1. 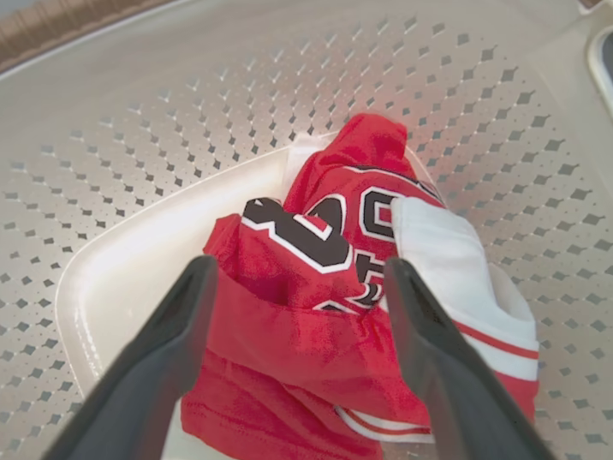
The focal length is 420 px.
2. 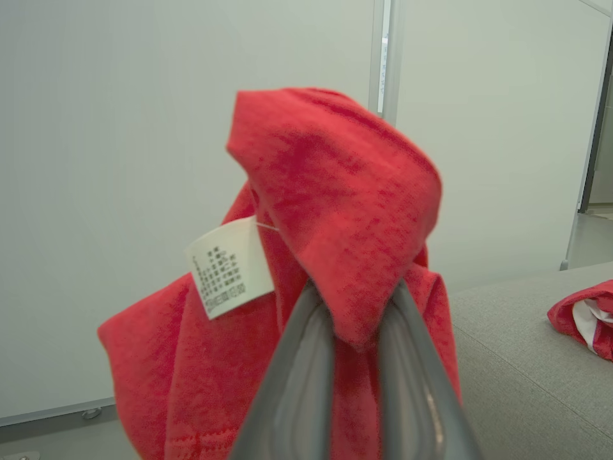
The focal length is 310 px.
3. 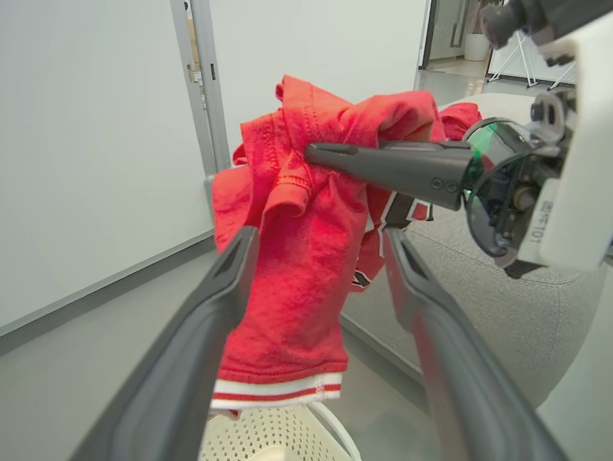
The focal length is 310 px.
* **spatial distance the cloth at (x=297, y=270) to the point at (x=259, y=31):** 32 in
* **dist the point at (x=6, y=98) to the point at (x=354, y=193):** 26 in
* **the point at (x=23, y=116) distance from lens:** 21 in
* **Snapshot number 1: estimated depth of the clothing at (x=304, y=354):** 7 in
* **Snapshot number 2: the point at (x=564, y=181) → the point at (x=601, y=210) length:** 146 in
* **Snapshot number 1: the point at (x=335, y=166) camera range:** 10 in
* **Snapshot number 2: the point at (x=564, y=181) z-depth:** 44 in
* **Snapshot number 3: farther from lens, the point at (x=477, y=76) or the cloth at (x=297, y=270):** The point at (x=477, y=76)
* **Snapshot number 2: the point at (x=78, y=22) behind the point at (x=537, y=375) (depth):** 6 in
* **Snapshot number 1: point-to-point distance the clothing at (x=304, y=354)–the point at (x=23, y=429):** 5 in
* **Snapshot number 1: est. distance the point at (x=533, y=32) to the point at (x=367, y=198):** 4 in
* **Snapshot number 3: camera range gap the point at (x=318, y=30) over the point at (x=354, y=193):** 28 in
